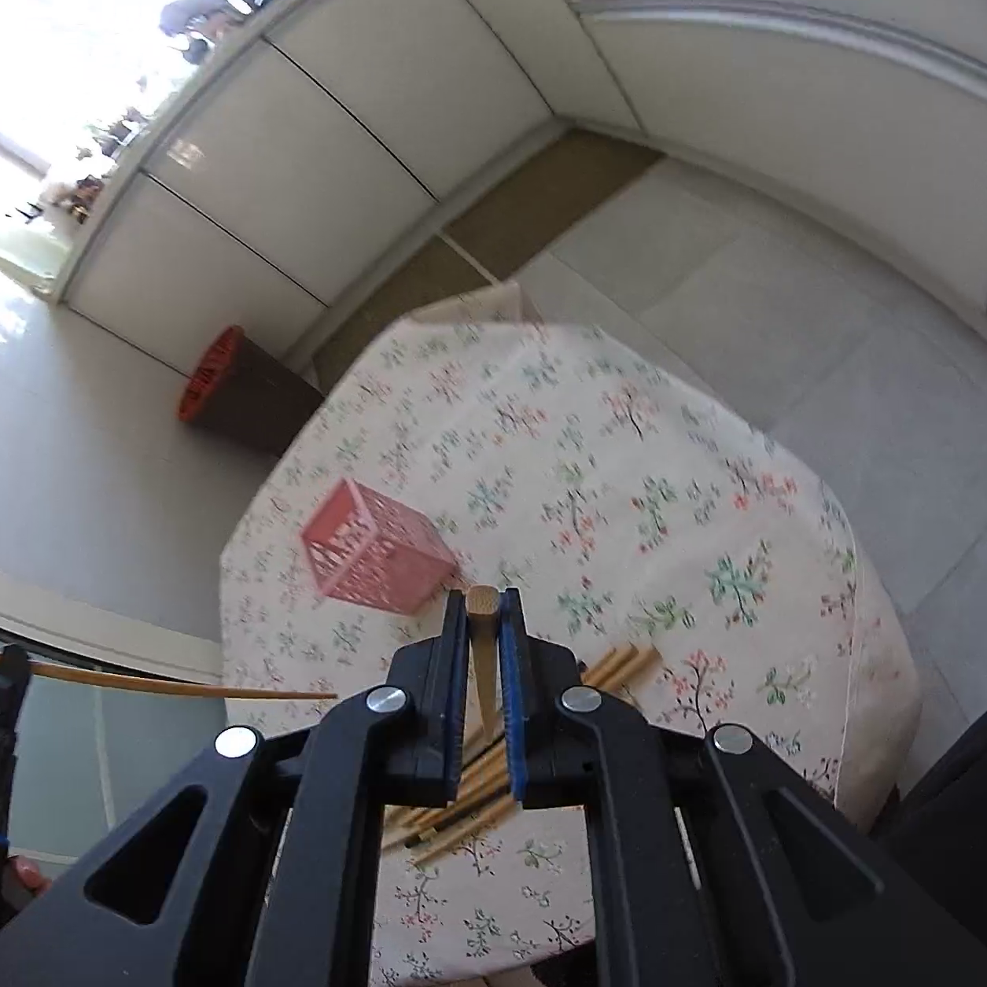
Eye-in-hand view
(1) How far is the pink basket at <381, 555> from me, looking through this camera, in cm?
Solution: 34.5 centimeters
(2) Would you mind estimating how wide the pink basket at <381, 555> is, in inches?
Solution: 4.7 inches
